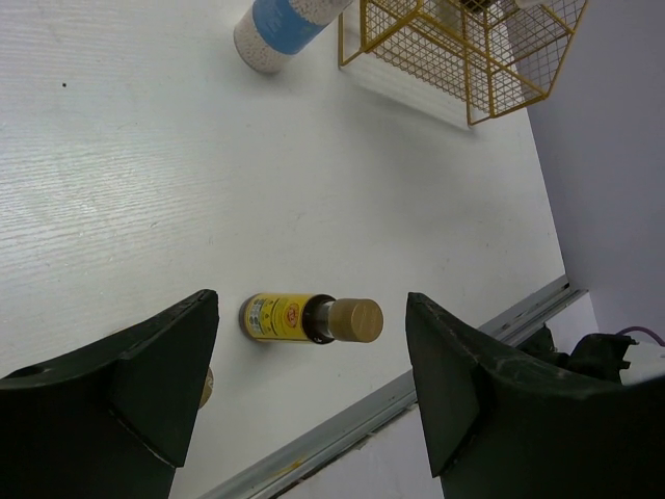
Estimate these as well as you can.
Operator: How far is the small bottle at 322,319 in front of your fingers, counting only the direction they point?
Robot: 0.061 metres
